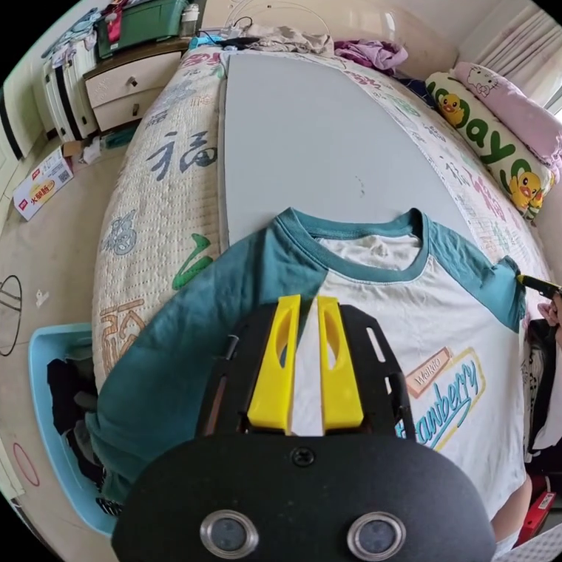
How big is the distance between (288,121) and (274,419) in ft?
1.363

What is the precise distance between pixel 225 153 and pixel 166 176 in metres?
0.090

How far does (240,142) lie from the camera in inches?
10.53

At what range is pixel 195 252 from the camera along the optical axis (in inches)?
8.41

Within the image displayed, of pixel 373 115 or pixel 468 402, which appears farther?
pixel 373 115

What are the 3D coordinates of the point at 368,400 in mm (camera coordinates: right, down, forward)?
(29, 41, 60)

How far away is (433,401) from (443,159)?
2.175ft

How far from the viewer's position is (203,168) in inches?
10.30

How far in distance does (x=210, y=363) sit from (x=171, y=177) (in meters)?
0.249

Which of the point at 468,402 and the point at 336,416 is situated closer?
the point at 336,416

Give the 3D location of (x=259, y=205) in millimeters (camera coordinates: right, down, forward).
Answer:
(-25, -85, 228)

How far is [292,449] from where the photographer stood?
4.5 centimetres

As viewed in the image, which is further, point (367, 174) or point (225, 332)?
point (367, 174)

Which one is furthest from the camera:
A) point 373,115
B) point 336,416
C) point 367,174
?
point 373,115

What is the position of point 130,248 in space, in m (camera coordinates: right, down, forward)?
(-0.182, -0.041, 0.215)

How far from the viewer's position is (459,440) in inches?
6.03

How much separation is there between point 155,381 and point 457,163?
911 mm

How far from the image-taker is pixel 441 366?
0.623 feet

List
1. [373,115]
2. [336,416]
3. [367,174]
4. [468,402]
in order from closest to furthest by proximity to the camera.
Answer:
[336,416]
[468,402]
[367,174]
[373,115]

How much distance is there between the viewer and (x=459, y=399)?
0.175 meters

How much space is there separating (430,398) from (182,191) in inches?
15.67

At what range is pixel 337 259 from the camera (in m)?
0.211

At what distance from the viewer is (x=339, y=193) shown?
25.7cm
